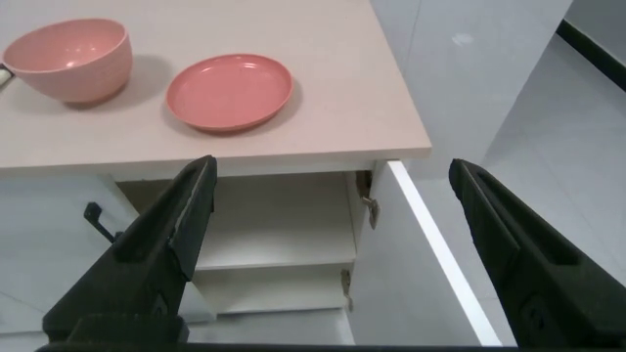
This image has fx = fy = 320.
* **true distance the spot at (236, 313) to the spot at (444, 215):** 815 mm
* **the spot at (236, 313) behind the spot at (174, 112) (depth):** 578 mm
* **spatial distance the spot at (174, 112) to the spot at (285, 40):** 241 mm
